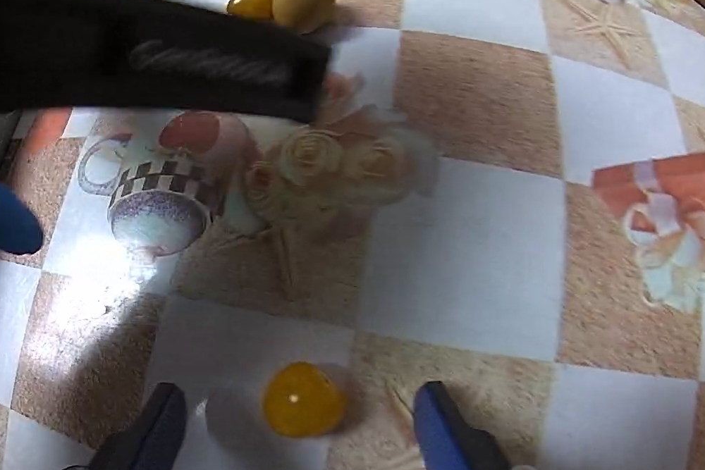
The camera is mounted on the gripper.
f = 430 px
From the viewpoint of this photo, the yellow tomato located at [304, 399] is 114 millimetres away.
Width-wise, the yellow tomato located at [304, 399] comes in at 22 millimetres.
